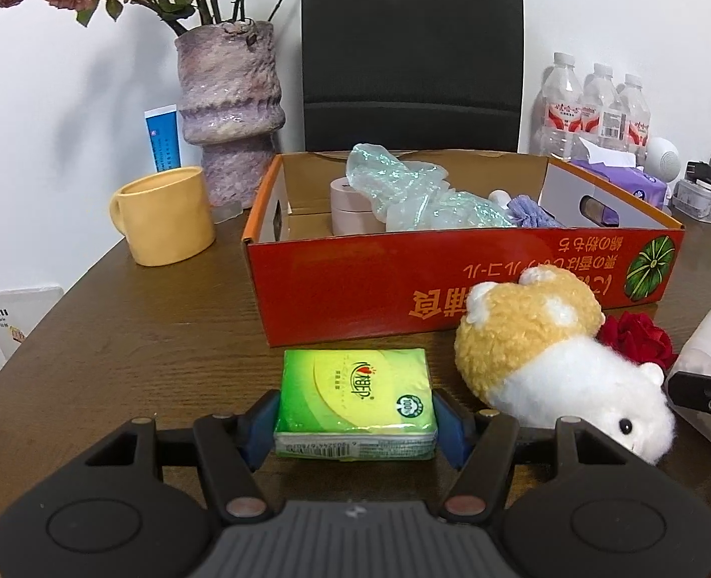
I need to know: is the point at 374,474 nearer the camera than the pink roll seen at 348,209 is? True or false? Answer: true
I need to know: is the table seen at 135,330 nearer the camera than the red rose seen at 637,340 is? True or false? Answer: false
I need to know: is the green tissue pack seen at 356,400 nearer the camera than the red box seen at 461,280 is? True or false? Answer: true
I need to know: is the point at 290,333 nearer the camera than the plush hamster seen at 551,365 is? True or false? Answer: false
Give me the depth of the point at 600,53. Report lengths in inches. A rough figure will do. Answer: around 17 in
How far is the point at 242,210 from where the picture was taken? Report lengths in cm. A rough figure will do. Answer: around 45 cm
